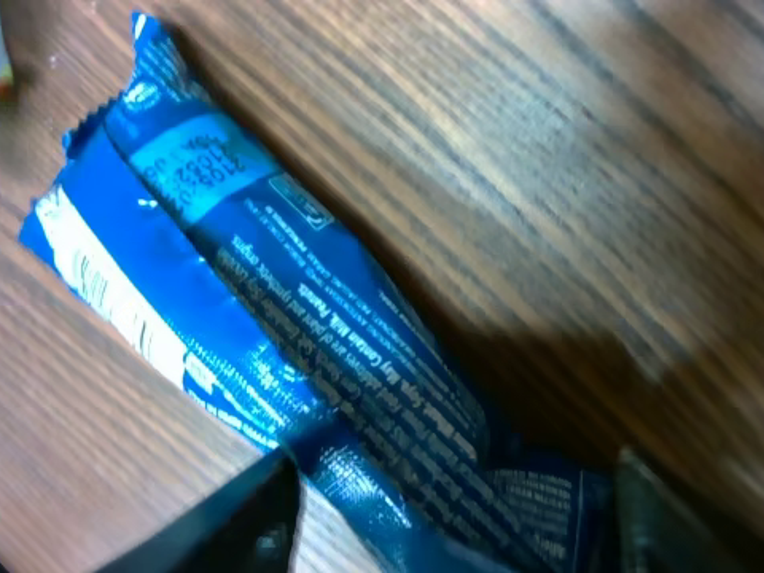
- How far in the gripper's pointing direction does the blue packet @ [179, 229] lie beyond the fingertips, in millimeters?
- 21 millimeters
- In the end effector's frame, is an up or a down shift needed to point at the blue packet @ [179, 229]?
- Up
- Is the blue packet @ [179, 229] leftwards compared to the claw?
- Yes
